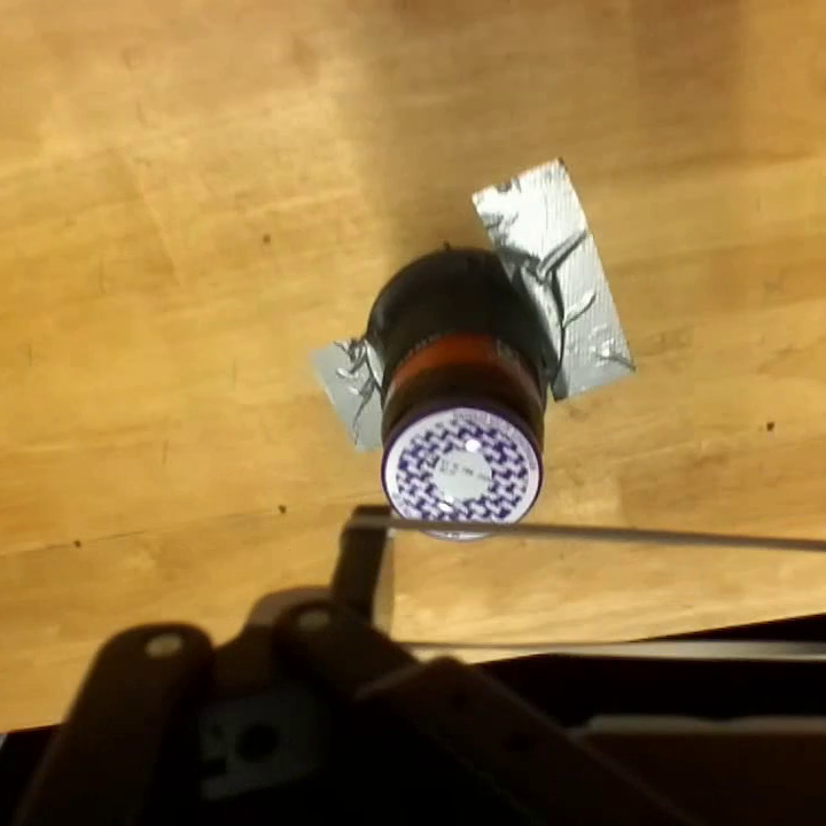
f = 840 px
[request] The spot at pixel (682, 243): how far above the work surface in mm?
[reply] Measured up from the work surface, the spot at pixel (682, 243) is at 0 millimetres.
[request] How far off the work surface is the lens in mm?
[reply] The camera is 424 millimetres above the work surface.
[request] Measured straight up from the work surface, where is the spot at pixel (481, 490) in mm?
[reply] Relative to the work surface, the height of the spot at pixel (481, 490) is 134 millimetres.
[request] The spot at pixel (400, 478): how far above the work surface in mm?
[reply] Relative to the work surface, the height of the spot at pixel (400, 478) is 135 millimetres.
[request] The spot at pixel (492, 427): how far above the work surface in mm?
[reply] The spot at pixel (492, 427) is 135 millimetres above the work surface.
